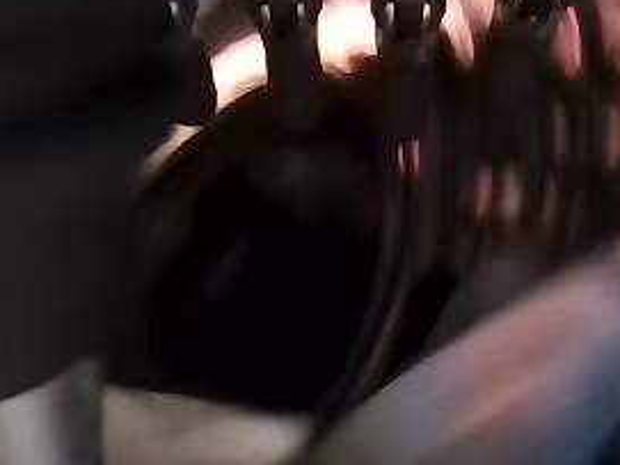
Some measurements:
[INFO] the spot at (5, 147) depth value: 5.3 centimeters
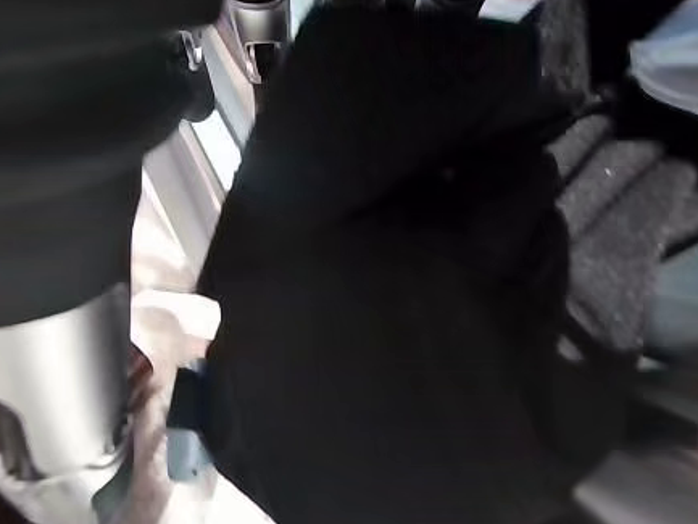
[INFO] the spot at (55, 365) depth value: 7.1 centimeters
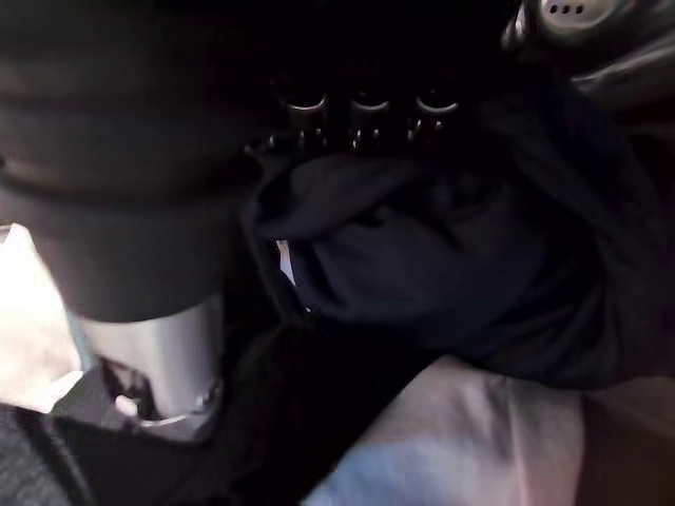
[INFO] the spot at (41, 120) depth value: 5.7 centimeters
